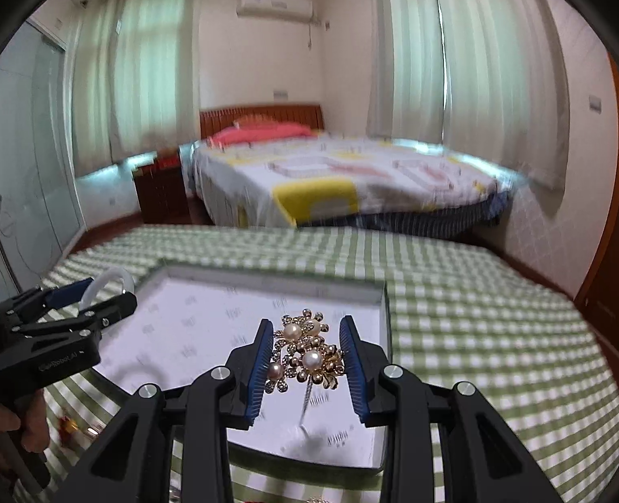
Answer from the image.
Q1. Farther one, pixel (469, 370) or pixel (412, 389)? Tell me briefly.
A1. Pixel (469, 370), I'd say.

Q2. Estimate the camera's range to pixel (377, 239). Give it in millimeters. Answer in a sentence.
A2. The depth is 494 mm.

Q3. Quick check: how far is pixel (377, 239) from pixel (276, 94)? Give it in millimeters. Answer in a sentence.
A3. It's about 2575 mm.

